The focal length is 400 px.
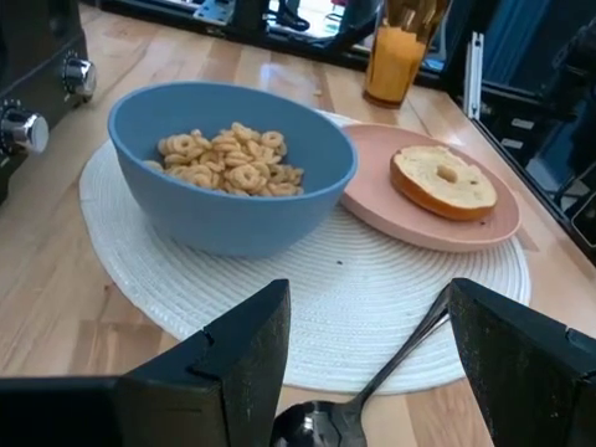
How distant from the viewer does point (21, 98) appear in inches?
10.72

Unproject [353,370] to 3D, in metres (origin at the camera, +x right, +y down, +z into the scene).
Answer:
(0.031, 0.082, 0.221)

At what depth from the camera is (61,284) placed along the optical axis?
234mm

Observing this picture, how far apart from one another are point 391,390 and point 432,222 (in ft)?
0.546

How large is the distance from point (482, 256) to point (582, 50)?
0.643 meters

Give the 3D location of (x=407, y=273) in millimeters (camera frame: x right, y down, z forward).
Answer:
(82, 37, 292)

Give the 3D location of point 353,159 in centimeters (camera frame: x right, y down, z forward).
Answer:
(3.7, -4.2, 26.2)

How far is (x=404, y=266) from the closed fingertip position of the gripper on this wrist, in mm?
200

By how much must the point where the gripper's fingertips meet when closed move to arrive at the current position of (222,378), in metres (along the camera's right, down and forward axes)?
(-0.031, 0.002, -0.048)

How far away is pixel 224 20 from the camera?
2.175ft

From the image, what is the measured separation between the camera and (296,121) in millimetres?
323

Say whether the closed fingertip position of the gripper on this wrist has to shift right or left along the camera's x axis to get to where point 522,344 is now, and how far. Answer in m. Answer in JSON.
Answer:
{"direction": "right", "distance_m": 0.020}

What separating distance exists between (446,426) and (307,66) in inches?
22.25

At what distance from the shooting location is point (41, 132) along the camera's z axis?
0.270m

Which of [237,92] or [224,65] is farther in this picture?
[224,65]

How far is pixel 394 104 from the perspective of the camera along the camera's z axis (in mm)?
565

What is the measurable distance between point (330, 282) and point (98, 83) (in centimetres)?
33.9

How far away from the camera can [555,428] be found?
2.36 inches

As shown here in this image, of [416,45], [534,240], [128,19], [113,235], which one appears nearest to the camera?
[113,235]

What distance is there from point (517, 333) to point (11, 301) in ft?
0.791

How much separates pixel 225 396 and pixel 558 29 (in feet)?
12.378

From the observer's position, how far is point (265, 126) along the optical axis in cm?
32.9

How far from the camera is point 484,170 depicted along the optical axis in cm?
41.4

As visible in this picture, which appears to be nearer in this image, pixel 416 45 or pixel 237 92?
pixel 237 92

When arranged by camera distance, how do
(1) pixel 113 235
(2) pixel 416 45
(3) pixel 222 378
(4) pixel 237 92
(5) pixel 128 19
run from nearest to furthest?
1. (3) pixel 222 378
2. (1) pixel 113 235
3. (4) pixel 237 92
4. (2) pixel 416 45
5. (5) pixel 128 19

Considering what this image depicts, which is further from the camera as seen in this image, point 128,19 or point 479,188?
point 128,19

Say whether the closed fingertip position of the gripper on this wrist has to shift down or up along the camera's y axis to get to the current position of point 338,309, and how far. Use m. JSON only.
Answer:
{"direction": "down", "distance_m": 0.034}
